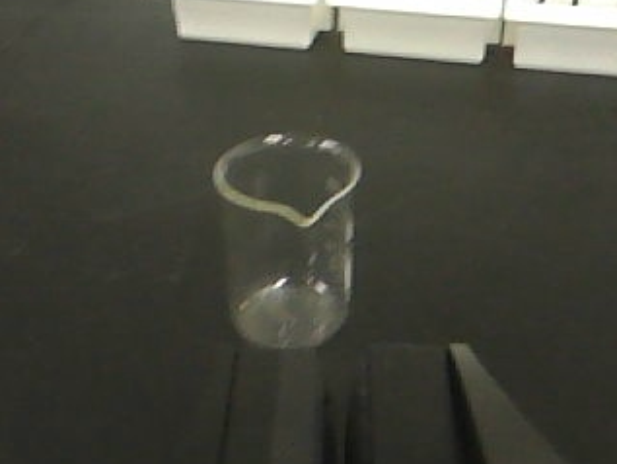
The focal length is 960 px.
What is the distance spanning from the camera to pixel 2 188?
2.249 feet

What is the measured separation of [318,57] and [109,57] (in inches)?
7.53

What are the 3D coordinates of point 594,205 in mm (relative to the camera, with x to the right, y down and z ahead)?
(198, -18, 659)

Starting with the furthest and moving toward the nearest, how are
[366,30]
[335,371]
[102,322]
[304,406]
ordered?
[366,30] > [102,322] > [335,371] > [304,406]

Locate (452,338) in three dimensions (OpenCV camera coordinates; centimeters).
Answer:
(8.1, 6.0, 54.2)

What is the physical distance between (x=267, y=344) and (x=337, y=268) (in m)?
0.058

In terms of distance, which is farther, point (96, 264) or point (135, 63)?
point (135, 63)

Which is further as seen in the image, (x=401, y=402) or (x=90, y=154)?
(x=90, y=154)

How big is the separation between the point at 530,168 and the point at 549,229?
81 mm

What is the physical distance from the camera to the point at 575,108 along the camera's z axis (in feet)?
2.568

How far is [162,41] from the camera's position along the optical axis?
2.983 ft

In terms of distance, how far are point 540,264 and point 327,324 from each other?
6.00 inches

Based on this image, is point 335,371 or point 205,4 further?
point 205,4

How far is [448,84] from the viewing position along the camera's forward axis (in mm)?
823

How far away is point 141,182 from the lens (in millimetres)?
691

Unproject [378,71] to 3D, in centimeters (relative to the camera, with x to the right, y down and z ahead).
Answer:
(6.3, -14.4, 84.8)

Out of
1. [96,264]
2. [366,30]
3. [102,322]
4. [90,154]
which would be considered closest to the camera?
[102,322]

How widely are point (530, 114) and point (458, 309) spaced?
0.888 feet

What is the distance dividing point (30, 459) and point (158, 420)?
2.46 inches

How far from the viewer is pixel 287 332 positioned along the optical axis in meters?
0.533

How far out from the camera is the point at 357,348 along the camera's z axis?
0.535 m

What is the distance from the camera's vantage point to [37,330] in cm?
55.6

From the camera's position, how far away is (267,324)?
0.534m
